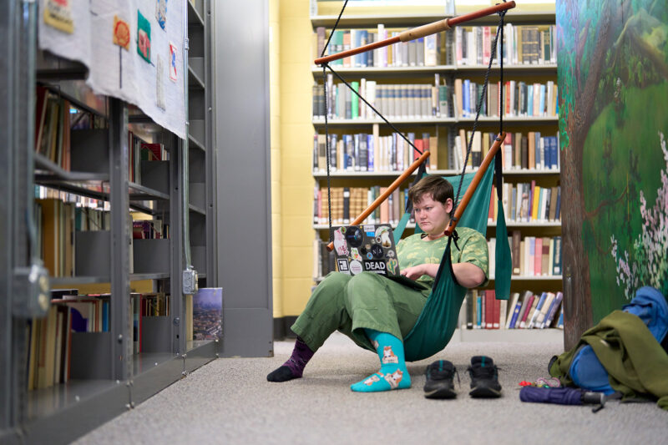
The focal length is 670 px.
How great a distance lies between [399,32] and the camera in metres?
4.32

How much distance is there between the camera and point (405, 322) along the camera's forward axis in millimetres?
2316

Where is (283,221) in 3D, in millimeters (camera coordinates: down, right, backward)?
(-6, -335, -4453)

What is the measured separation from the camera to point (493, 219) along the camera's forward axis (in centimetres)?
405

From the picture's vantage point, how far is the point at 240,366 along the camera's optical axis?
2.79 meters

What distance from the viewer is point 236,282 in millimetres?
3268

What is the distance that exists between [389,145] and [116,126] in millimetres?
2415

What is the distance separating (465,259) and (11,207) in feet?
5.15

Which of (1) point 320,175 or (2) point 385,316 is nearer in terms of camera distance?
(2) point 385,316

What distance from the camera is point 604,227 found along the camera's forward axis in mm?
2506

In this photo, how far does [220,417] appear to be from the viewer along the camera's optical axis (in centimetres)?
175

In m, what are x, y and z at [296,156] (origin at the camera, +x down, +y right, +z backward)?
(-0.44, -0.25, -4.44)

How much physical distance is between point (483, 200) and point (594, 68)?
26.4 inches

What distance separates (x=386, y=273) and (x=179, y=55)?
115cm

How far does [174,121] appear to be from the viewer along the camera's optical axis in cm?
243

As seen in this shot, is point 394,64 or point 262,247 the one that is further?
point 394,64

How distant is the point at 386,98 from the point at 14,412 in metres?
3.23

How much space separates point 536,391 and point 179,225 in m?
1.50

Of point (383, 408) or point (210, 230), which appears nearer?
point (383, 408)

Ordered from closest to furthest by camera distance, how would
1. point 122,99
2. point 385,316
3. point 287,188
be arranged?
1. point 122,99
2. point 385,316
3. point 287,188

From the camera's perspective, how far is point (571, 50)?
2.89m

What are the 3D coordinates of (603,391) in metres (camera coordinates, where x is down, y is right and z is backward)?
(0.49, 0.78, -1.96)

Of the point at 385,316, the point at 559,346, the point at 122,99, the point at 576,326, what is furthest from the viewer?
the point at 559,346
